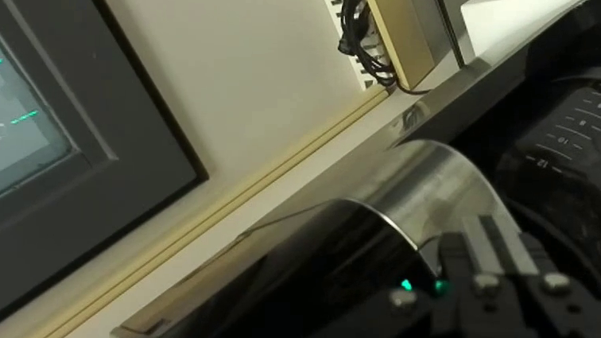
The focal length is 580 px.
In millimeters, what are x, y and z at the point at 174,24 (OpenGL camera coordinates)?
(-106, 123, -526)

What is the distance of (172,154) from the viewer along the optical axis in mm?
528

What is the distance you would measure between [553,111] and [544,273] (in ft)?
0.626

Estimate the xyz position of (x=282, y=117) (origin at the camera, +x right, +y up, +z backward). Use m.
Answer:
(-0.016, 0.050, -0.580)

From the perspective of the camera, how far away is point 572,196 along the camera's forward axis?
27.3cm

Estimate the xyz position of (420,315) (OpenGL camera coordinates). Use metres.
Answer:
(0.024, -0.029, -0.113)

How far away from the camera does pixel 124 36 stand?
51.0cm

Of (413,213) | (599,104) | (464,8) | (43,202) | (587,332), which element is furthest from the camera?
(43,202)

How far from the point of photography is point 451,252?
15.1cm

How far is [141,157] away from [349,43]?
0.211m

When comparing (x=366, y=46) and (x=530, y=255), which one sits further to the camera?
(x=366, y=46)

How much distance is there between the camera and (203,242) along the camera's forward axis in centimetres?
50.3

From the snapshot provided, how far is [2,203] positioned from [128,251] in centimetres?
9.7

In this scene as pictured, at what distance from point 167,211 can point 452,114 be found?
31.8cm

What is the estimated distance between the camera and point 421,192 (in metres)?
0.211

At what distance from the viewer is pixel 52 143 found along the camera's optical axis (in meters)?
0.496

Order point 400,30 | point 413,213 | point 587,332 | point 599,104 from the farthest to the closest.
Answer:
point 400,30 → point 599,104 → point 413,213 → point 587,332

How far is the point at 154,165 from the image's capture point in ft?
1.710

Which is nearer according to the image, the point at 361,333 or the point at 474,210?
the point at 361,333

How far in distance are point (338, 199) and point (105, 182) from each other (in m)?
0.330

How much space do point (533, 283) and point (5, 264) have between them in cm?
44.0

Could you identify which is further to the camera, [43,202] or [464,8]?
[43,202]

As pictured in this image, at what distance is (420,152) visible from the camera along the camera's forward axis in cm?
22.6
